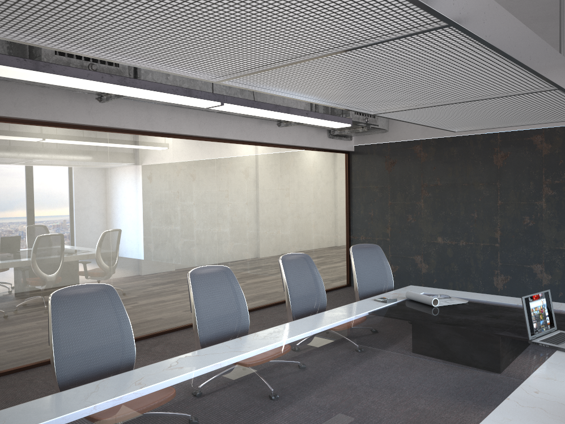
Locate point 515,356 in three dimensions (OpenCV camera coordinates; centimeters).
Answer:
(130, 81, 281)

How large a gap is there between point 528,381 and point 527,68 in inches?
61.3

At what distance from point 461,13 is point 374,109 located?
6.48 feet

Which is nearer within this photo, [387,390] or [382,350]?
[387,390]

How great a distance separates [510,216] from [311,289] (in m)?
4.31

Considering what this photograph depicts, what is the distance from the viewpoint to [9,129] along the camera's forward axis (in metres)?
4.78

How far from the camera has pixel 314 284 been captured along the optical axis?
170 inches

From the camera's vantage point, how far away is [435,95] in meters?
3.34

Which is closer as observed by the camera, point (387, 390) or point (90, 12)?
point (90, 12)

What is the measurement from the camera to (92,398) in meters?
2.30

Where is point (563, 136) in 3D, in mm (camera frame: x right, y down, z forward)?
(3779, -1012, 6794)

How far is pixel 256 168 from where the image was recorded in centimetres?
731

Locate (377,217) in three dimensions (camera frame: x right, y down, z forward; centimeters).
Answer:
(165, 10, 873)

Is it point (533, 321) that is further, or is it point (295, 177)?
point (295, 177)

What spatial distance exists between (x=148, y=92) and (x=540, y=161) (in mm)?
5605

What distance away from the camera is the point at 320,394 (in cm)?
232

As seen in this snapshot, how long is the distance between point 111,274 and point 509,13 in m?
4.69

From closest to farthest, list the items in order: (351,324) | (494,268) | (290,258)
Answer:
(351,324)
(290,258)
(494,268)

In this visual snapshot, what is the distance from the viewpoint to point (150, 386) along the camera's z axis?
244 cm

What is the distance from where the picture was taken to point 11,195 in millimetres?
4798

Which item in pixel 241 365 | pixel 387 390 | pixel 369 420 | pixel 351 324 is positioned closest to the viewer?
pixel 369 420

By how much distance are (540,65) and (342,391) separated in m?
2.00

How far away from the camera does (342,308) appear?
404cm
